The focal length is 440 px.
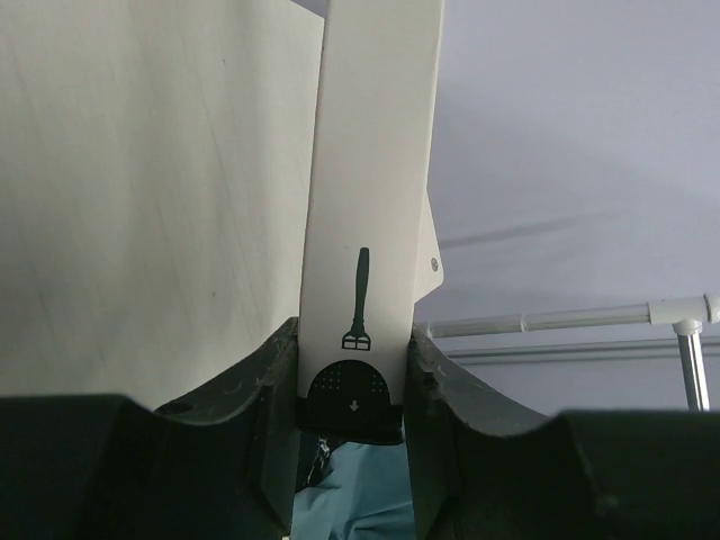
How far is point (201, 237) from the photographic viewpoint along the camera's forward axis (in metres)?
0.170

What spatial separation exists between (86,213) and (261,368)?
8.1 centimetres

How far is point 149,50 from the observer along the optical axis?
161 mm

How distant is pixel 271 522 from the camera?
8.7 cm

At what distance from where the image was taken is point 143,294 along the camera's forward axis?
14.6cm

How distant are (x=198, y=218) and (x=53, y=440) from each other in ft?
0.483

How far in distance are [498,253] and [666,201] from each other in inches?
8.39

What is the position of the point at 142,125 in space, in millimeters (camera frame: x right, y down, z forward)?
(-78, -53, 154)

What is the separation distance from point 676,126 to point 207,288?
453mm

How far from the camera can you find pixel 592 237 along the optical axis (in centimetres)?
57.7

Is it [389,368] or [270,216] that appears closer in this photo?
[389,368]

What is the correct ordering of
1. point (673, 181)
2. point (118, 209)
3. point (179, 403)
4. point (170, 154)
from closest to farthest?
1. point (179, 403)
2. point (118, 209)
3. point (170, 154)
4. point (673, 181)

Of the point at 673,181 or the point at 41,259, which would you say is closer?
the point at 41,259

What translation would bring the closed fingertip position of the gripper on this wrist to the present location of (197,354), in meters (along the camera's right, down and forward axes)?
(-0.058, 0.010, 0.011)

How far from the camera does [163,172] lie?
0.159 meters

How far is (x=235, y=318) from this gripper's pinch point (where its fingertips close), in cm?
5.8

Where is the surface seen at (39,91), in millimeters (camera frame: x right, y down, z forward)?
(-94, -53, 127)

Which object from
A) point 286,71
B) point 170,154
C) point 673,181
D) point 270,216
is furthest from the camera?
point 673,181

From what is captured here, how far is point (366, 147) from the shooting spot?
0.117 metres

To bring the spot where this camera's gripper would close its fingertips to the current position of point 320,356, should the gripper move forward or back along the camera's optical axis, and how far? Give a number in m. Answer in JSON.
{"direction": "back", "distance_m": 0.031}

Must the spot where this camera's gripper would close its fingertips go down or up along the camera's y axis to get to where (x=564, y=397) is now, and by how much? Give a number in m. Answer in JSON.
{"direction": "down", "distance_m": 0.238}

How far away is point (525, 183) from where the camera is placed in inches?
19.67

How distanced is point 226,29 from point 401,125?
5.18 inches

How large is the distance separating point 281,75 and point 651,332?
2.893 feet

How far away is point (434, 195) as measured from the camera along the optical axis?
538 mm

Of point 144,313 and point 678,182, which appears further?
point 678,182

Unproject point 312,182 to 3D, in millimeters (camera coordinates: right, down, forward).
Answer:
(-13, -25, 118)
